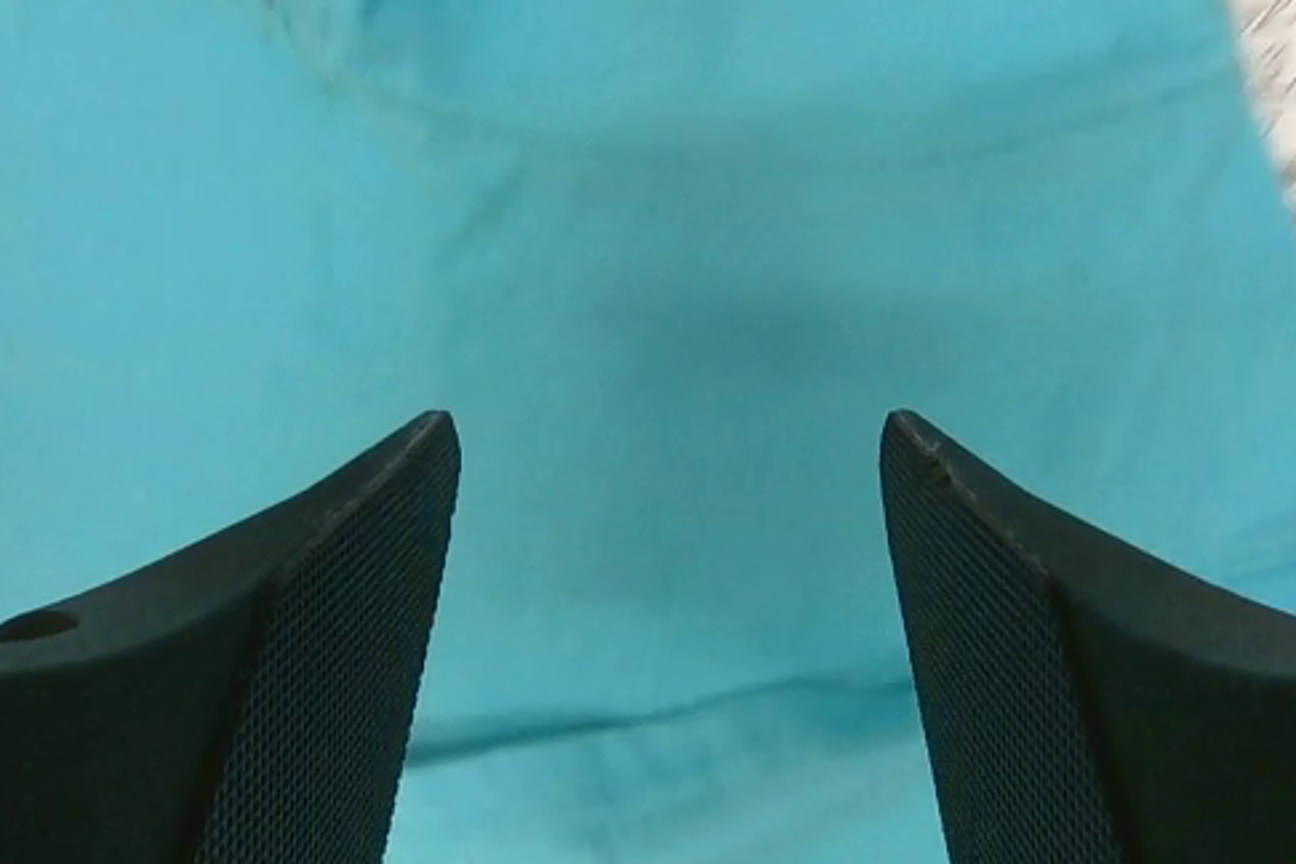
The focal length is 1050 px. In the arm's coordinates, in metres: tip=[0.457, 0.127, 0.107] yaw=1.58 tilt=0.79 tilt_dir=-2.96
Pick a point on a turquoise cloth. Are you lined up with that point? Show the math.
Turquoise cloth: at (718, 89)
Going straight down, the gripper lands at: (742, 347)
Error right in the image: about -0.005 m
Error up in the image: about 0.058 m
Image right, in the arm's axes = (cos(yaw), sin(yaw)) = (cos(1.58), sin(1.58)) = (-0.009, 1.000)
Image up, in the arm's axes = (-sin(yaw), cos(yaw)) = (-1.000, -0.009)
Move = error right * image right + error up * image up = -0.005 * (-0.009, 1.000) + 0.058 * (-1.000, -0.009) = (-0.058, -0.006) m
Target = tip + move = (0.457, 0.127) + (-0.058, -0.006) = (0.399, 0.121) m
Distance to move = sqrt((-0.058)^2 + (-0.006)^2) = 0.058 m
Lined up (within 0.02 m)? 0.058 >= 0.02, so no
